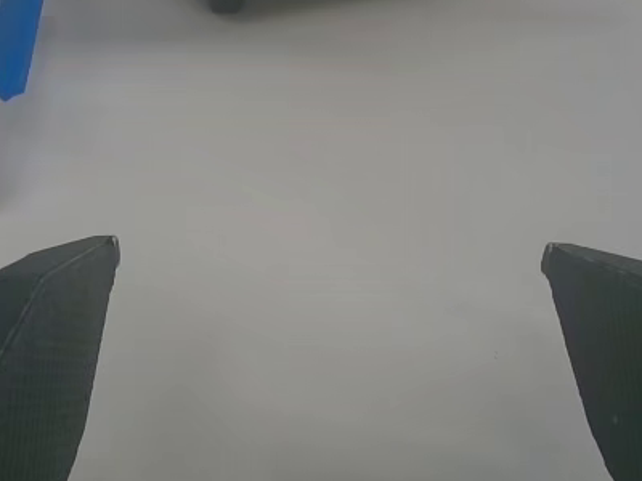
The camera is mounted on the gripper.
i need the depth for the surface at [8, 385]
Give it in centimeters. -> 6.3 cm or so.
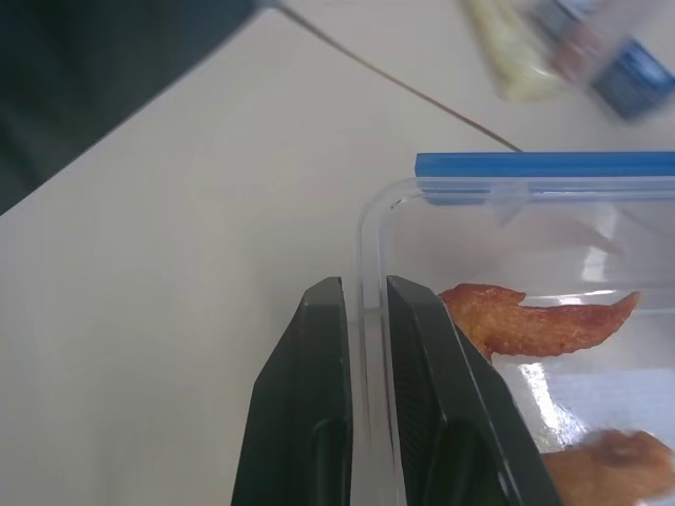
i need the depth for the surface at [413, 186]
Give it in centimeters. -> 11.2 cm or so.
